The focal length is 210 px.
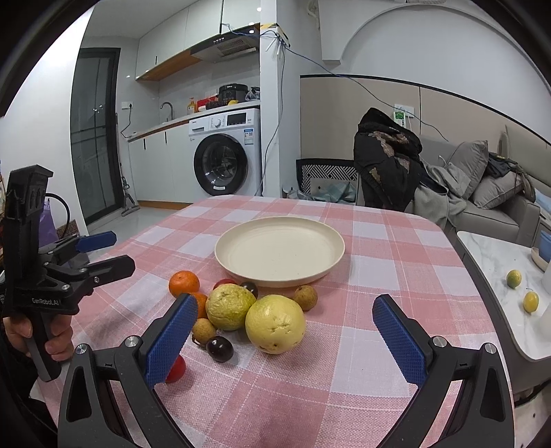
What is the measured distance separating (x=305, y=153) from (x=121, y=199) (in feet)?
7.09

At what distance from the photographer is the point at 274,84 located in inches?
43.38

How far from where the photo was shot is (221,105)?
141.9 cm

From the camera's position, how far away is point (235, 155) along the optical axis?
1501mm

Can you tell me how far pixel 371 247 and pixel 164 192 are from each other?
2158 mm

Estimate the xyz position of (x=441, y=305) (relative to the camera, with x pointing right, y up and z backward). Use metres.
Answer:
(0.202, -0.087, -0.208)

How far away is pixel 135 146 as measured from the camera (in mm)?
1799

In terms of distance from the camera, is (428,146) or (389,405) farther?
(428,146)

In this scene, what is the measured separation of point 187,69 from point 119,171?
1456 millimetres

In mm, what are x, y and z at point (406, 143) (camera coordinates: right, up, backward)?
(670, 526, -944)

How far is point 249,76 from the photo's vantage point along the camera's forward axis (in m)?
1.59

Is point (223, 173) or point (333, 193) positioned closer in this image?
point (223, 173)

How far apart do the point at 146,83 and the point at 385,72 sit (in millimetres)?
2702

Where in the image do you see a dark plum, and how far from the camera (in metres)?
[219, 349], 0.160 metres

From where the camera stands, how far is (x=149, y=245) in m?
0.37

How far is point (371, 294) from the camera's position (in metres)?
0.25

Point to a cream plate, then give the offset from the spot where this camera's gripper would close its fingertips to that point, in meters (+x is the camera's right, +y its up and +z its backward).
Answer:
(280, 248), offset (-0.010, 0.020, -0.217)

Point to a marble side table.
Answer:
(496, 262)

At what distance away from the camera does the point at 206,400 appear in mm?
129

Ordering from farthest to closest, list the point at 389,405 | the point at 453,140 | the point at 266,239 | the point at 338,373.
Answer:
the point at 453,140 > the point at 266,239 > the point at 338,373 > the point at 389,405
